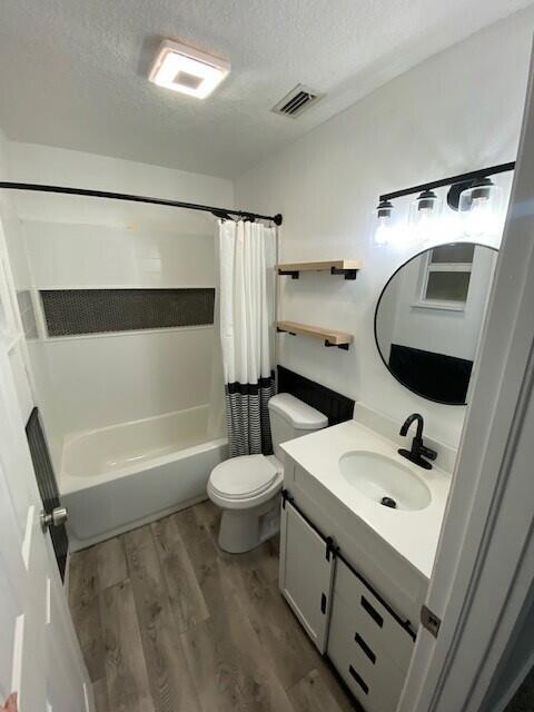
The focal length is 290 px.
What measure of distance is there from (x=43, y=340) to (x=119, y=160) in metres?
1.39

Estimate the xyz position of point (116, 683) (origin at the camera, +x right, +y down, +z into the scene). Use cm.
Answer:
(-62, 135, 121)

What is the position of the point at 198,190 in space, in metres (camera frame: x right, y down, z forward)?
(-0.56, -1.36, 2.41)

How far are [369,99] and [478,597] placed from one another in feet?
5.81

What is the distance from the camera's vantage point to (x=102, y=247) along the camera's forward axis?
2.17 meters

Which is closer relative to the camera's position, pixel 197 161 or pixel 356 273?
pixel 356 273

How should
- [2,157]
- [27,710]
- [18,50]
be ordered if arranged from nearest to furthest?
[27,710] → [18,50] → [2,157]

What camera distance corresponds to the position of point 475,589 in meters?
0.50

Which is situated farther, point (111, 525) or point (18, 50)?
point (111, 525)

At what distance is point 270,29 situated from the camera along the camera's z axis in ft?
3.16

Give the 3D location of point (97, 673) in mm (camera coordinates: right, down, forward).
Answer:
(-718, 1344, 1237)

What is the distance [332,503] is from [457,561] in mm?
610

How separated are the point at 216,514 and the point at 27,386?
141cm

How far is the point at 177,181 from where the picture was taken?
2.33m

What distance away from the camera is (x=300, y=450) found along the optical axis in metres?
1.30

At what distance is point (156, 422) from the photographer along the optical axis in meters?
2.62

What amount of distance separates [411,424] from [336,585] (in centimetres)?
70

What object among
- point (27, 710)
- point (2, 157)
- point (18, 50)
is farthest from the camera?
point (2, 157)

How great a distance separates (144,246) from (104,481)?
171cm

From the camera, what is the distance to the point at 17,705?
410 mm

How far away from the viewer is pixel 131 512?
188cm

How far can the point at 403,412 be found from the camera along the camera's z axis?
4.43 feet

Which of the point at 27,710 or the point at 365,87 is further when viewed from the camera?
the point at 365,87
